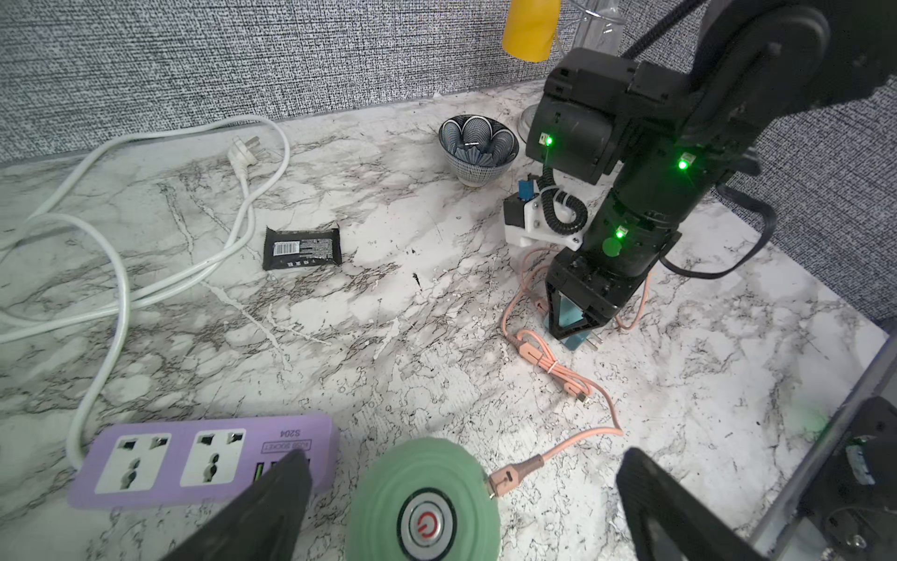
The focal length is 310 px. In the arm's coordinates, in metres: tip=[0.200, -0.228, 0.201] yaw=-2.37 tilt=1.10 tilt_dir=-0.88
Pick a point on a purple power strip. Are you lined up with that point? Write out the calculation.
Purple power strip: at (272, 435)
Where the gripper would land if lowered straight down: (434, 488)
Error right in the picture: about -0.112 m
Error up in the picture: about 0.036 m
Picture right, in the arm's axes = (cos(yaw), sin(yaw)) = (cos(-2.37), sin(-2.37)) = (-0.717, -0.697)
Picture up, in the arm's axes = (-sin(yaw), cos(yaw)) = (0.697, -0.717)
Move = error right * picture right + error up * picture up = -0.112 * (-0.717, -0.697) + 0.036 * (0.697, -0.717) = (0.105, 0.052) m
Target = tip + move = (0.200, -0.228) + (0.105, 0.052) = (0.305, -0.176) m
Distance to move = sqrt(0.105^2 + 0.052^2) = 0.117 m
Lined up (within 0.02 m)? 0.117 >= 0.02, so no
